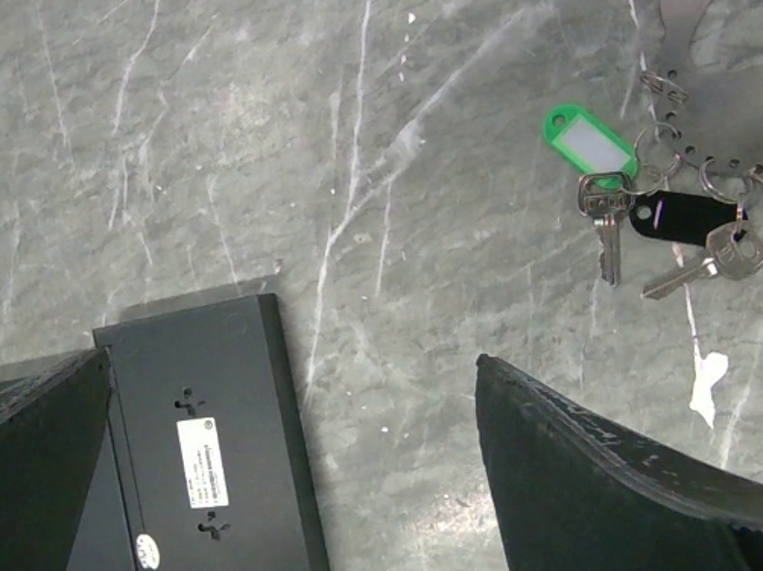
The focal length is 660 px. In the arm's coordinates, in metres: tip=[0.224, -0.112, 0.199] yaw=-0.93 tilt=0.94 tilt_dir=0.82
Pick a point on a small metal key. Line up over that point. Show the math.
Small metal key: at (602, 201)
Going straight down, the gripper lands at: (398, 332)
Error right in the picture ~ 0.097 m
Error up in the picture ~ 0.063 m
Picture right, in the arm's axes = (cos(yaw), sin(yaw)) = (cos(-0.93), sin(-0.93)) = (0.598, -0.802)
Picture up, in the arm's axes = (-sin(yaw), cos(yaw)) = (0.802, 0.598)
Move = error right * picture right + error up * picture up = 0.097 * (0.598, -0.802) + 0.063 * (0.802, 0.598) = (0.109, -0.040) m
Target = tip + move = (0.224, -0.112) + (0.109, -0.040) = (0.333, -0.152) m
Length of the move = sqrt(0.109**2 + (-0.040)**2) = 0.116 m
Lined up to begin with (within 0.02 m)? 0.116 >= 0.02, so no
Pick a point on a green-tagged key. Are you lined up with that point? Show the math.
Green-tagged key: at (581, 138)
Going straight down, the gripper lands at: (398, 332)
Error right in the picture ~ 0.088 m
Error up in the picture ~ 0.093 m
Picture right, in the arm's axes = (cos(yaw), sin(yaw)) = (cos(-0.93), sin(-0.93)) = (0.598, -0.802)
Picture up, in the arm's axes = (-sin(yaw), cos(yaw)) = (0.802, 0.598)
Move = error right * picture right + error up * picture up = 0.088 * (0.598, -0.802) + 0.093 * (0.802, 0.598) = (0.127, -0.015) m
Target = tip + move = (0.224, -0.112) + (0.127, -0.015) = (0.351, -0.127) m
Length of the move = sqrt(0.127**2 + (-0.015)**2) = 0.128 m
Lined up (within 0.02 m)? 0.128 >= 0.02, so no
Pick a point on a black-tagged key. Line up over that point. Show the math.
Black-tagged key: at (675, 216)
Going straight down, the gripper lands at: (398, 332)
Error right in the picture ~ 0.127 m
Error up in the picture ~ 0.055 m
Picture right, in the arm's axes = (cos(yaw), sin(yaw)) = (cos(-0.93), sin(-0.93)) = (0.598, -0.802)
Picture up, in the arm's axes = (-sin(yaw), cos(yaw)) = (0.802, 0.598)
Move = error right * picture right + error up * picture up = 0.127 * (0.598, -0.802) + 0.055 * (0.802, 0.598) = (0.120, -0.069) m
Target = tip + move = (0.224, -0.112) + (0.120, -0.069) = (0.344, -0.181) m
Length of the move = sqrt(0.120**2 + (-0.069)**2) = 0.138 m
Lined up to begin with (within 0.02 m)? 0.138 >= 0.02, so no
